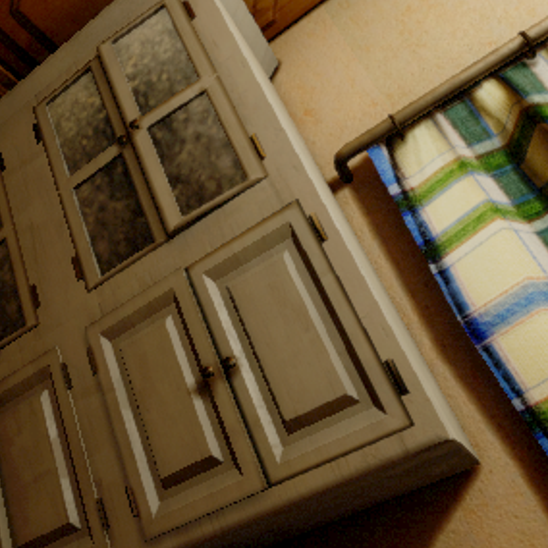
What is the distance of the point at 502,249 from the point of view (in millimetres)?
1495

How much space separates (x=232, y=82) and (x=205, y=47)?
5.3 inches

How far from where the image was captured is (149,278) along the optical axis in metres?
1.30

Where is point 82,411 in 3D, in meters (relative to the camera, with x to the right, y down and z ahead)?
(-0.41, 0.30, 1.25)

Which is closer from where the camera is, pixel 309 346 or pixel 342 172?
pixel 309 346

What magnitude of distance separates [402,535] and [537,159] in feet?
2.95

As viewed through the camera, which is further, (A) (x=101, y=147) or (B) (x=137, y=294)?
(A) (x=101, y=147)

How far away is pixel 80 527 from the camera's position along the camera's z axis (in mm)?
1161

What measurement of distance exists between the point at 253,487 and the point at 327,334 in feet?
0.98

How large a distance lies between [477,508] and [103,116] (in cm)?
125

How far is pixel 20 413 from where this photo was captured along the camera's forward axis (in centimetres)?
129

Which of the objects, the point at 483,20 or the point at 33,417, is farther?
the point at 483,20

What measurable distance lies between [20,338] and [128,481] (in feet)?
1.54

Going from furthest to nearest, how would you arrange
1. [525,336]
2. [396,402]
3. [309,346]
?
[525,336] → [309,346] → [396,402]

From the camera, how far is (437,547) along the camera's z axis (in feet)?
4.58

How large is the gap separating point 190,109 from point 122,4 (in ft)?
1.34

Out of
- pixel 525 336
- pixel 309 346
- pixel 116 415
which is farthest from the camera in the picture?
pixel 525 336

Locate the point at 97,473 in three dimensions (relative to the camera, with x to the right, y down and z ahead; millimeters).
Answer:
(-362, 408, 1183)

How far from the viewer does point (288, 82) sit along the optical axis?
1.98 meters

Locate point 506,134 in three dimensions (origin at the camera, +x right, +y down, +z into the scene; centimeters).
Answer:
(52, -31, 163)

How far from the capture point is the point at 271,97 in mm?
1407

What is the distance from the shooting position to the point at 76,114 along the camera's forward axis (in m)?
1.56

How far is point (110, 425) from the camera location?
1.21m
